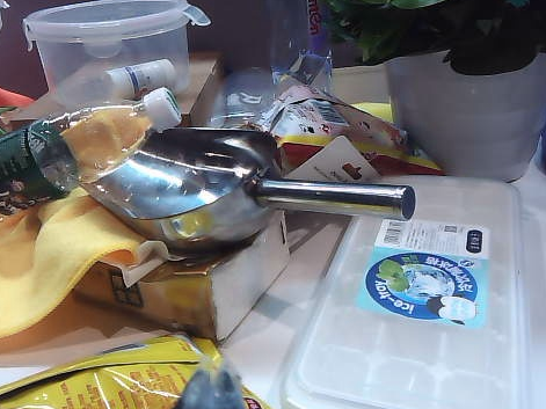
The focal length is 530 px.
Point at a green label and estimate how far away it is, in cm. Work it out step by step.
Pixel: (11, 180)
Opposite edges: (7, 134), (37, 202)
Size in pixels = √((37 − 7)² + (202 − 134)²) = 74 px
Actual size ≈ 5.8 cm
Distance = focal length × actual size / size in pixels = 530 × 5.8 / 74 = 41.5 cm
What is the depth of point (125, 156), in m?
0.417
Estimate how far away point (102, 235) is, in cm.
34.7
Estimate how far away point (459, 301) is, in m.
0.293
